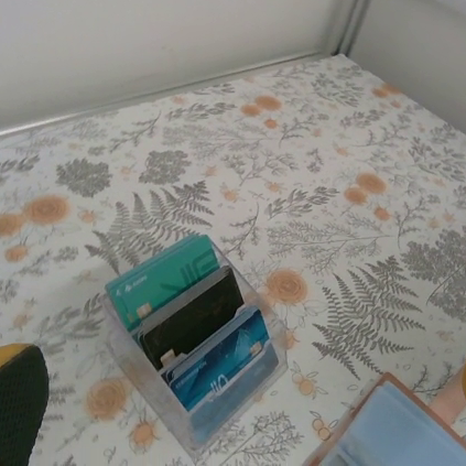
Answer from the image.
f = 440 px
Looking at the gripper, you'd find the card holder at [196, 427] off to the left in this shot.
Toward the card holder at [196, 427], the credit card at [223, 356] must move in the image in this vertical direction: down.
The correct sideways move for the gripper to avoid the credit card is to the right.
